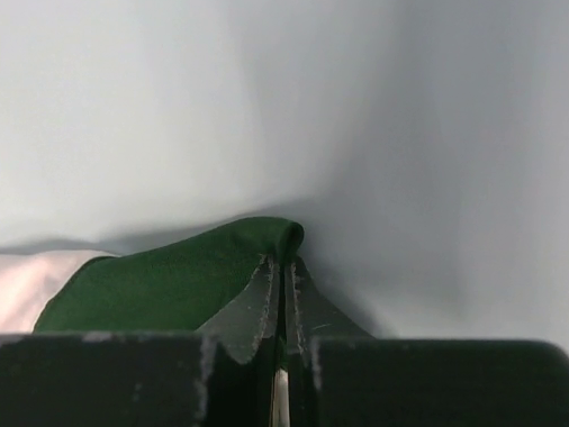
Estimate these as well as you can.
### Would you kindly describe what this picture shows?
A dark gripper reaches toward a piece of dark green fabric, with something pale pink at the left, against a plain light grey surface.

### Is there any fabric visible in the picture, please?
Yes, there is

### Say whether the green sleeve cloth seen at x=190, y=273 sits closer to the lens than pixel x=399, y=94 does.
no

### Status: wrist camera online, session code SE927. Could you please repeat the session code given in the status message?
SE927

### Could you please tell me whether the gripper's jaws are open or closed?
Closed or nearly closed

